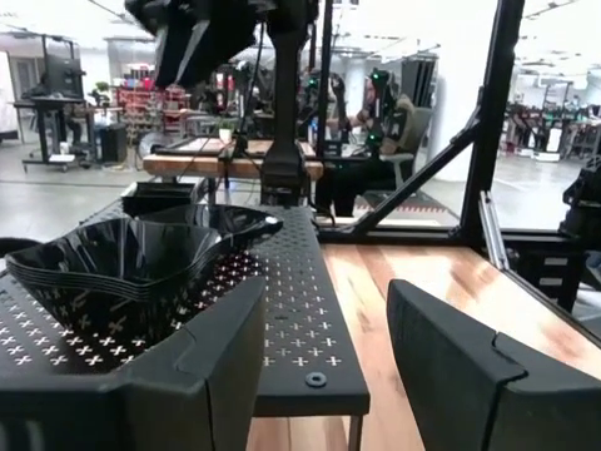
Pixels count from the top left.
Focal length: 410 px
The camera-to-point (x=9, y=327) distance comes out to 7.5 inches.
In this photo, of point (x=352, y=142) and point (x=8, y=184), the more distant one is point (x=8, y=184).
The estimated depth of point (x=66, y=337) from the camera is 7.3 inches.
